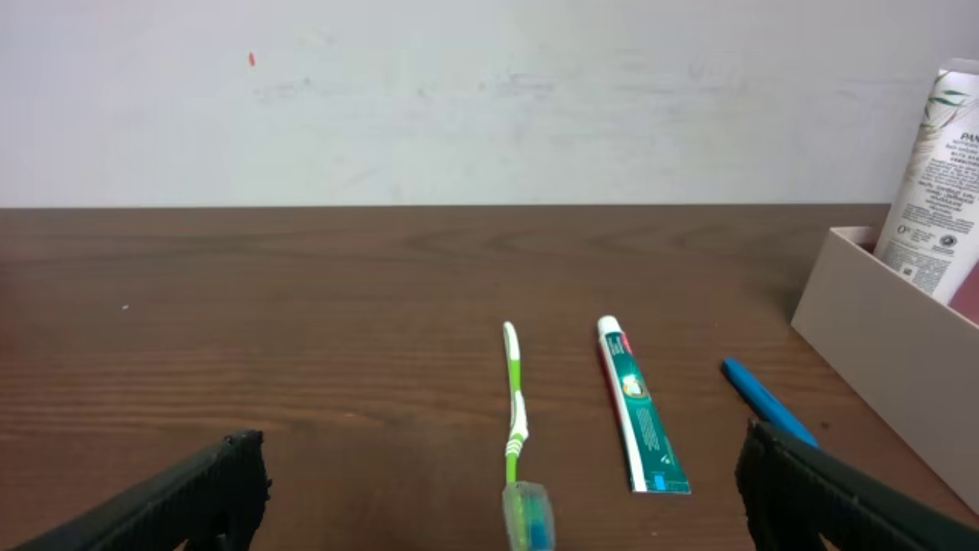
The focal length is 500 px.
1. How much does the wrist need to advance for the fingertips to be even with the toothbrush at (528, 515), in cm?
Roughly 10.2 centimetres.
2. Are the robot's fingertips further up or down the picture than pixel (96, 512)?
In the picture, the robot's fingertips appear further up.
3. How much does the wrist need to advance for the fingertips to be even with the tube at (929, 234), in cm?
Roughly 23.0 centimetres.
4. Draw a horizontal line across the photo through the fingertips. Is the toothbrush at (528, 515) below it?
Yes.
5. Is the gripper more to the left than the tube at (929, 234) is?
Yes.
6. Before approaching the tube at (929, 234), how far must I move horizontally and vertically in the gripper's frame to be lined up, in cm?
Aligning the claw with the tube at (929, 234) in the gripper's own frame takes 28.4 centimetres to the right and 4.4 centimetres down.
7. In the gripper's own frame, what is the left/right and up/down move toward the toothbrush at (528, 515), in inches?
The sideways and vertical offset from the gripper's axis to the toothbrush at (528, 515) is 0.7 inches to the right and 5.8 inches down.
